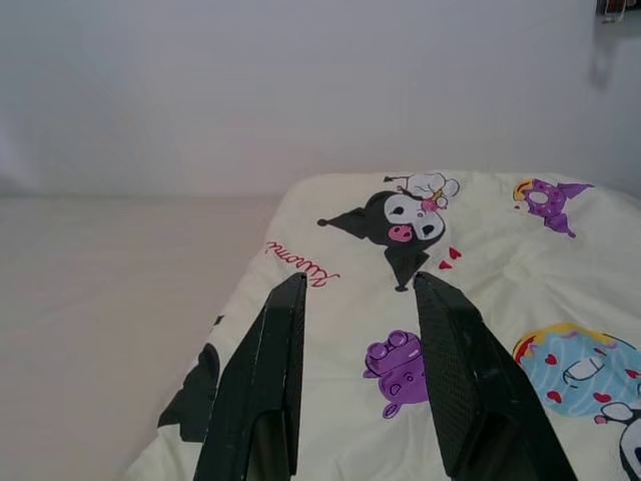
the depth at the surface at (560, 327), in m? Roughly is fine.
0.48 meters
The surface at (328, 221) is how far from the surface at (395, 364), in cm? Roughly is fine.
31 centimeters
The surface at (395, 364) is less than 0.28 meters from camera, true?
No
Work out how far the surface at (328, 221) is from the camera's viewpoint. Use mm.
710 millimeters
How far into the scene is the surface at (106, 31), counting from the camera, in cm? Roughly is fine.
83 centimeters
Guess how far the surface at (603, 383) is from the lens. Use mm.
420 millimeters
